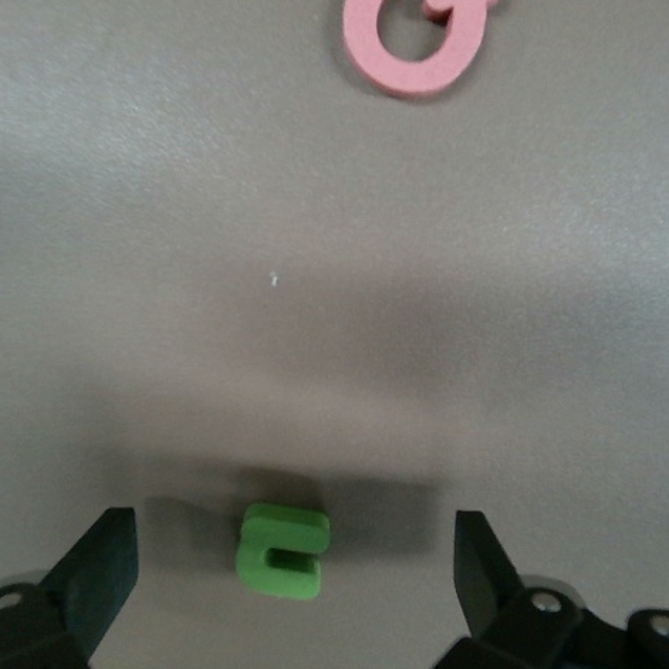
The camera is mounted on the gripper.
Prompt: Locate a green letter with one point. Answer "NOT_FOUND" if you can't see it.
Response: <284, 548>

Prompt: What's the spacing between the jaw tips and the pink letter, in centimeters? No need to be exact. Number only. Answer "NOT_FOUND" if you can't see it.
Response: 14

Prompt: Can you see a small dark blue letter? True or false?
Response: False.

